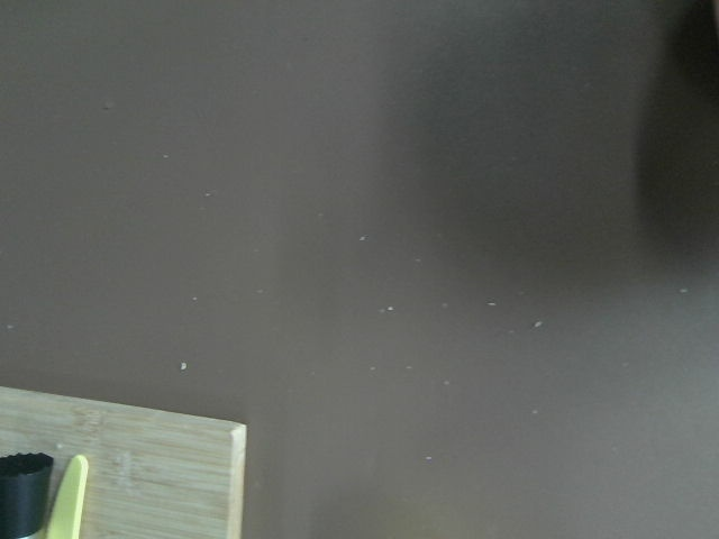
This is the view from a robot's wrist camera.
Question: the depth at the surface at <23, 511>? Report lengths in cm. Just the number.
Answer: 26.7

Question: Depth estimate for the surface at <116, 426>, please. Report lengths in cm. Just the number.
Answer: 28.5

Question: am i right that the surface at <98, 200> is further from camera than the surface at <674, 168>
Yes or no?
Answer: yes

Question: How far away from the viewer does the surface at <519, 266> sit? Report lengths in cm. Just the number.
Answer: 26.1

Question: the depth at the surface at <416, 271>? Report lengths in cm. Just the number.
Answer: 27.1

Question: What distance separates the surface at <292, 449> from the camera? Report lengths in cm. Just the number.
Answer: 28.2

